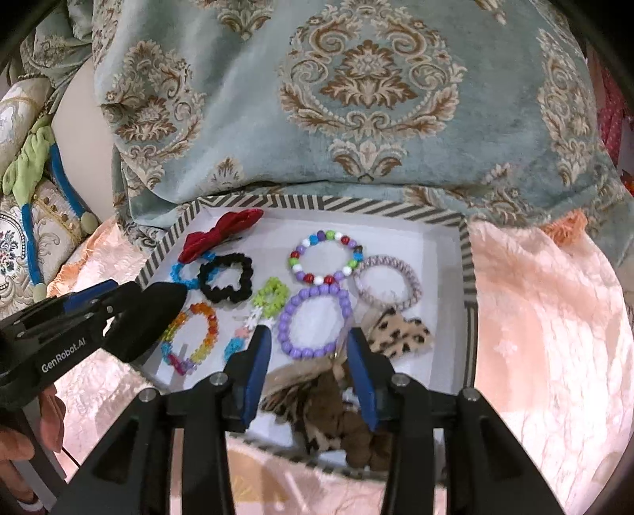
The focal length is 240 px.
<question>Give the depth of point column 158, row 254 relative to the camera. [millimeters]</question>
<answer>260 mm.</answer>
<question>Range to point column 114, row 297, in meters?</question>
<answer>Around 0.133 m.</answer>
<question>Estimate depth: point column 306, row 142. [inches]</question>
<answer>9.3 in, roughly.</answer>
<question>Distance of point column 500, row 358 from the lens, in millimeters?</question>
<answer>139 mm or so.</answer>
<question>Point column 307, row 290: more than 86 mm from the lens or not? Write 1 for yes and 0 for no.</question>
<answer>1</answer>
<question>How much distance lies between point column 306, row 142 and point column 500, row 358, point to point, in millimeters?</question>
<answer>It's about 280 mm.</answer>
